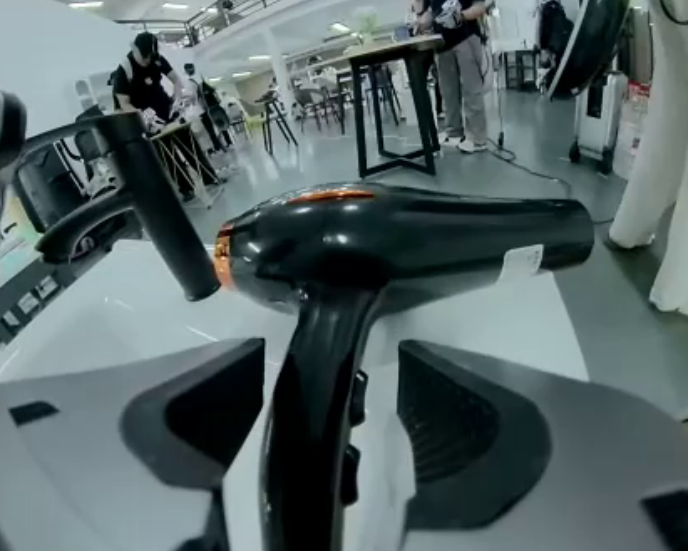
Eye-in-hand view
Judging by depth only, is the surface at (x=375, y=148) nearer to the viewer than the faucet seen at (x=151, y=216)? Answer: Nope
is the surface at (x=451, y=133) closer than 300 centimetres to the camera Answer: Yep
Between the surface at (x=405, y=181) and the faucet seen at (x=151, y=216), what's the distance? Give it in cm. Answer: Roughly 139.2 centimetres
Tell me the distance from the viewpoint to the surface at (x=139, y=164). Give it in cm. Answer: Roughly 14.2 centimetres
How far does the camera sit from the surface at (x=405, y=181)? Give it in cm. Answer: Roughly 135.7 centimetres
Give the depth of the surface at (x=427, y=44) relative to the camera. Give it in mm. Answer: Roughly 864 millimetres
